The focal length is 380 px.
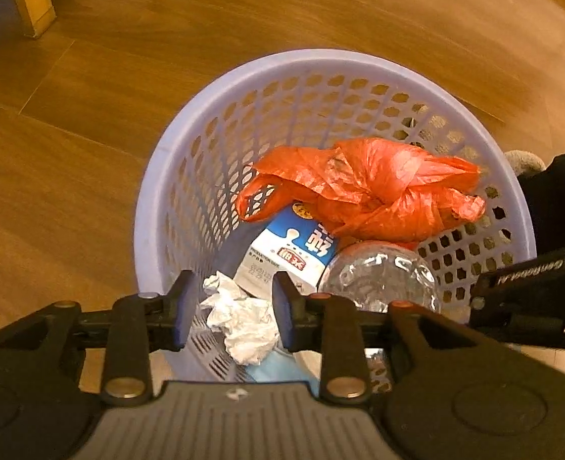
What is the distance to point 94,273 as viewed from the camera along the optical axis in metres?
0.333

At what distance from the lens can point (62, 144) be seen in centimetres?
36.5

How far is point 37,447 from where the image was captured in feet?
0.131

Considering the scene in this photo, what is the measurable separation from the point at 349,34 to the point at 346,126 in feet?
1.136

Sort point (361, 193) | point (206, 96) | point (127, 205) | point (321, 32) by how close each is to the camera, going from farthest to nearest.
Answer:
point (321, 32) → point (127, 205) → point (361, 193) → point (206, 96)

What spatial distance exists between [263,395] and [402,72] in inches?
8.75

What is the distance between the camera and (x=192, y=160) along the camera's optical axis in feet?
0.660

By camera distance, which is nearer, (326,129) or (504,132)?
(326,129)

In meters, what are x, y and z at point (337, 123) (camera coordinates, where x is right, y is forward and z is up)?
(0.040, 0.257, 0.074)

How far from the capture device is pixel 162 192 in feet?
0.572

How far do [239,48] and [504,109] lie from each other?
45.3cm

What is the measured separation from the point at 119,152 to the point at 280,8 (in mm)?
338

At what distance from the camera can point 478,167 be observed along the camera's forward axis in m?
0.237

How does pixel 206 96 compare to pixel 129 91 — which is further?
pixel 129 91

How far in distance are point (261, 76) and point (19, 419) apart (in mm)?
202

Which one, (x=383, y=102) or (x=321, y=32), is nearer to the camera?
(x=383, y=102)

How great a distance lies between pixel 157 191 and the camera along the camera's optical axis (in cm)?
17.2

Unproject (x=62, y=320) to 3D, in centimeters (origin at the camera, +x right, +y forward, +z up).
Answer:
(-5.2, 7.8, -2.4)

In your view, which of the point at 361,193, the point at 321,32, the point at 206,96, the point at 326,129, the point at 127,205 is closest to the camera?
the point at 206,96

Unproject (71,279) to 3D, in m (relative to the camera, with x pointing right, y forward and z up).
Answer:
(-0.204, 0.326, -0.053)

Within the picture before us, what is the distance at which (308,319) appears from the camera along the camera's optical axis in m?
0.099

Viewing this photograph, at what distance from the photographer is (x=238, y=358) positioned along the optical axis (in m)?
0.218

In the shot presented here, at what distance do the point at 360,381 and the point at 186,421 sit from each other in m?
0.032
